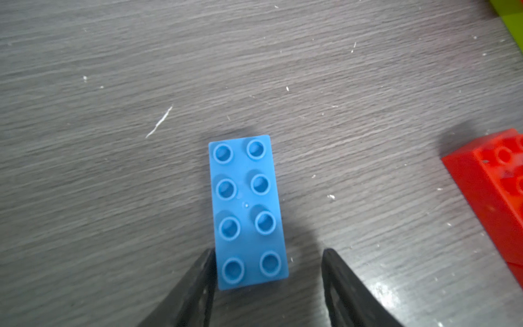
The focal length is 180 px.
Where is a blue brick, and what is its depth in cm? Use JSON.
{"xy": [251, 256], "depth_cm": 7.9}
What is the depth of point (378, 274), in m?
0.101
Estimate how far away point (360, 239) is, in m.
0.104
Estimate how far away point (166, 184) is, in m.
0.105
